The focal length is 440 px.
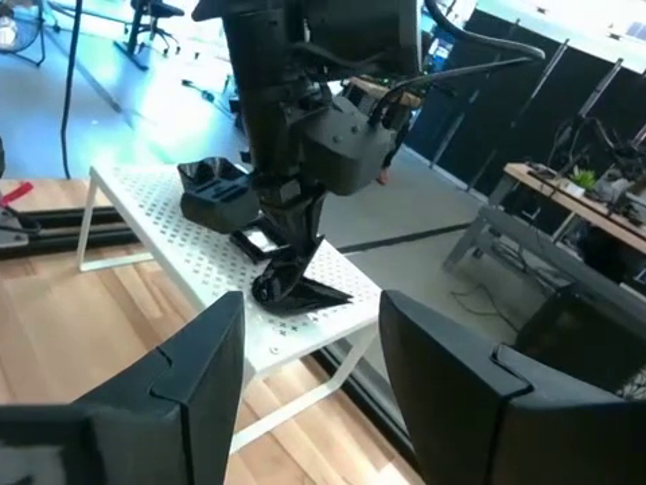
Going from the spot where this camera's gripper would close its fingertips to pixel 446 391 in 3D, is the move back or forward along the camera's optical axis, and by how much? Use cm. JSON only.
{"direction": "back", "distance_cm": 3.3}

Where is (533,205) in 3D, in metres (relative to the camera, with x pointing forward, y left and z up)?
(3.014, -1.377, 0.245)

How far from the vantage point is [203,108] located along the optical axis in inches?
154.15

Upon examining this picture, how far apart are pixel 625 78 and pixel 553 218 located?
171.9cm

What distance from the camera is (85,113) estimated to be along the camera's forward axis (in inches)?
111.60

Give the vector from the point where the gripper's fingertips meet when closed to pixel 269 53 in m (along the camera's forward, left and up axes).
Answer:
(0.178, 0.036, 0.144)

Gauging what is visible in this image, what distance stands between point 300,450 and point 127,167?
38.6 centimetres

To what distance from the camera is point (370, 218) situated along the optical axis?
3.391m

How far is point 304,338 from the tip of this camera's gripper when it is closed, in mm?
301

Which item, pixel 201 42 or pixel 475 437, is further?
pixel 201 42

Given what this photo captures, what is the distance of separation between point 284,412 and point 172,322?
181 millimetres

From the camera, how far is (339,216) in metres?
3.205

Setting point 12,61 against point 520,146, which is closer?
point 12,61

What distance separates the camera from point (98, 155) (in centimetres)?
245.6

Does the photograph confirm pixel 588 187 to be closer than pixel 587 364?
No

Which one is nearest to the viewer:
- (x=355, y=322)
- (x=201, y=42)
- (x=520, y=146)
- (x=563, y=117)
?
(x=355, y=322)

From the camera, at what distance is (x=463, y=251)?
3224mm

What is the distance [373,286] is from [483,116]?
4627mm

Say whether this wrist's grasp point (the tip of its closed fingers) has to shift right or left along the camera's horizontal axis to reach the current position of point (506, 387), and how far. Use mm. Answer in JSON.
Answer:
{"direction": "right", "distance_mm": 26}

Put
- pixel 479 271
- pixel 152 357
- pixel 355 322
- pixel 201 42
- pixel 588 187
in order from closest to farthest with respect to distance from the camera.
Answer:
pixel 152 357 < pixel 355 322 < pixel 588 187 < pixel 479 271 < pixel 201 42

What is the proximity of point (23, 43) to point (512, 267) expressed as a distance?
4090 millimetres

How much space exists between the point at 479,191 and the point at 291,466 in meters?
4.775

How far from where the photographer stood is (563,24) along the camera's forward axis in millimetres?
3963

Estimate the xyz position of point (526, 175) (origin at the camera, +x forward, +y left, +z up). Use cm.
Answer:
(274.4, -121.6, 40.1)

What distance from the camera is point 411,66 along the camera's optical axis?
0.924 ft

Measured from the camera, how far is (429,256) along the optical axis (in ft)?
10.710

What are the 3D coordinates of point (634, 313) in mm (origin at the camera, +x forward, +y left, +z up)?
(2503, -1663, -379)
